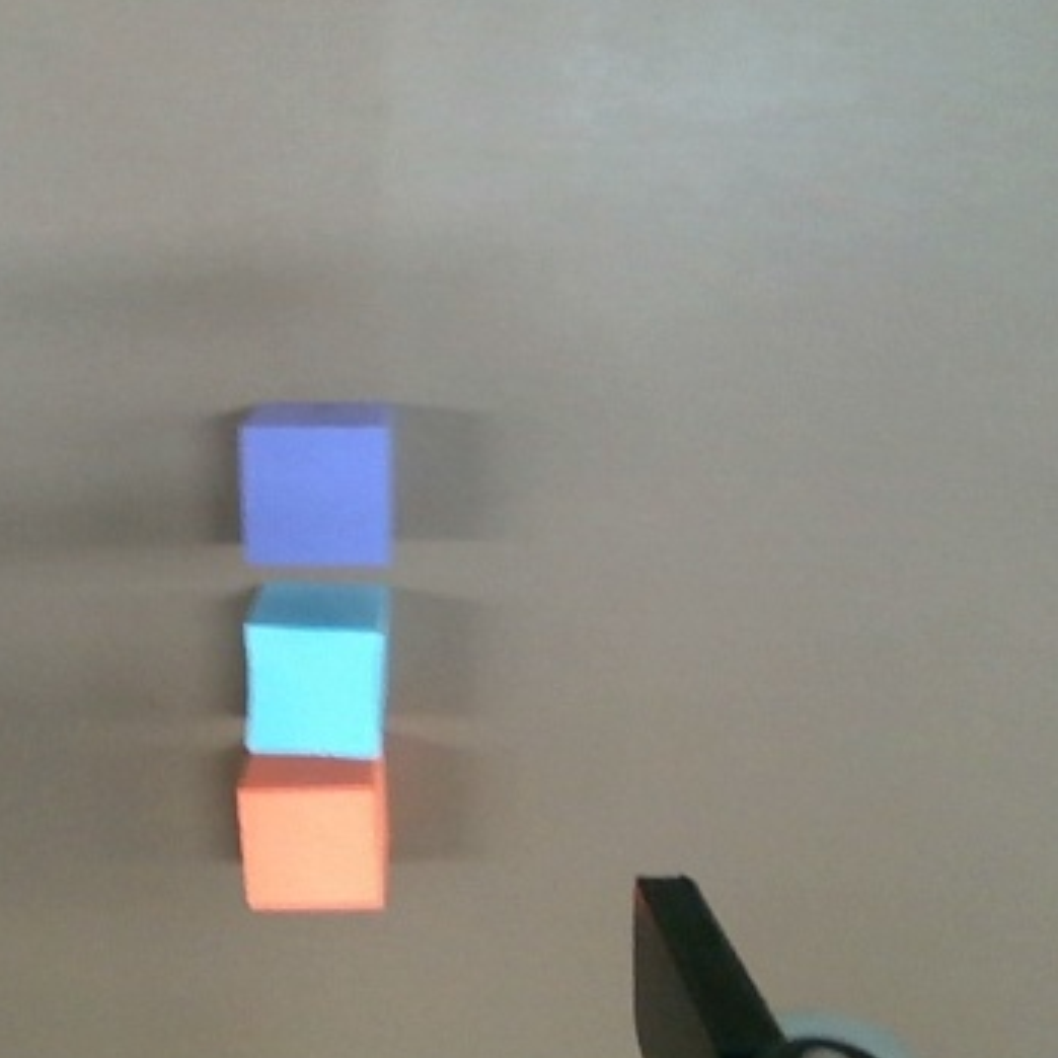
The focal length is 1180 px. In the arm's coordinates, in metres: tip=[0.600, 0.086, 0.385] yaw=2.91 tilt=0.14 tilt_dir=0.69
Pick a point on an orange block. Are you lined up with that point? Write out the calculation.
Orange block: pixel (314, 837)
Going straight down, the gripper lands at: (399, 435)
Error right in the image ≈ -0.040 m
Error up in the image ≈ -0.185 m
Image right, in the arm's axes = (cos(yaw), sin(yaw)) = (cos(2.91), sin(2.91)) = (-0.973, 0.230)
Image up, in the arm's axes = (-sin(yaw), cos(yaw)) = (-0.230, -0.973)
Move = error right × image right + error up × image up = -0.040 × (-0.973, 0.230) + (-0.185) × (-0.230, -0.973) = (0.081, 0.171) m
Target = tip + move = (0.600, 0.086) + (0.081, 0.171) = (0.681, 0.257) m
Distance to move = √(0.081² + 0.171²) = 0.189 m
Lined up (within 0.02 m)? 0.189 ≥ 0.02, so no
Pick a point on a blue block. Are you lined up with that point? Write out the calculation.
Blue block: pixel (314, 633)
Going straight down, the gripper lands at: (399, 435)
Error right in the image ≈ -0.037 m
Error up in the image ≈ -0.088 m
Image right, in the arm's axes = (cos(yaw), sin(yaw)) = (cos(2.91), sin(2.91)) = (-0.973, 0.230)
Image up, in the arm's axes = (-sin(yaw), cos(yaw)) = (-0.230, -0.973)
Move = error right × image right + error up × image up = -0.037 × (-0.973, 0.230) + (-0.088) × (-0.230, -0.973) = (0.056, 0.077) m
Target = tip + move = (0.600, 0.086) + (0.056, 0.077) = (0.656, 0.163) m
Distance to move = √(0.056² + 0.077²) = 0.095 m
Lined up (within 0.02 m)? 0.095 ≥ 0.02, so no
